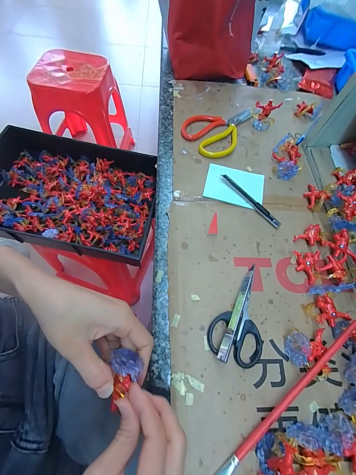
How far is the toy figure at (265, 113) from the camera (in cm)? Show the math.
Opposite edges: (272, 99), (257, 130)
Real size parallel to the image plane: about 6.9 cm
Size in the image = sqrt((272 - 257)^2 + (130 - 99)^2) = 34 px
Focal length: about 210 px
Depth = focal length * real size / size in the image = 210 * 6.9 / 34 = 42.6 cm
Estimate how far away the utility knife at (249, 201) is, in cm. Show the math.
Opposite edges: (222, 174), (279, 226)
Real size parallel to the image plane: about 12.8 cm
Size in the image = sqrt((279 - 222)^2 + (226 - 174)^2) = 77 px
Depth = focal length * real size / size in the image = 210 * 12.8 / 77 = 34.9 cm
